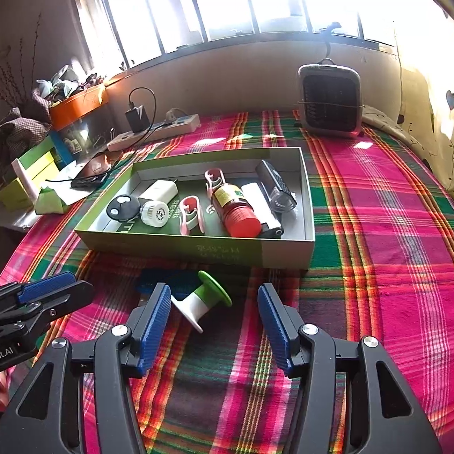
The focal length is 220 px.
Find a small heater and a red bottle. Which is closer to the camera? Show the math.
Small heater: pixel (331, 106), depth: about 27.0 cm
Red bottle: pixel (238, 216), depth: about 17.2 cm
Compare the depths: 17.2 < 27.0
Closer to the camera: red bottle
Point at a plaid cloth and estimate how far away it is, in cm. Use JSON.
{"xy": [373, 278], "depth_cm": 13.3}
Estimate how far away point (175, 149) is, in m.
0.379
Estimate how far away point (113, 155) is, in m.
0.441
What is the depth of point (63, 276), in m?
0.157
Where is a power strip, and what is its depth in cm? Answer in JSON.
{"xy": [185, 125], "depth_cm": 43.9}
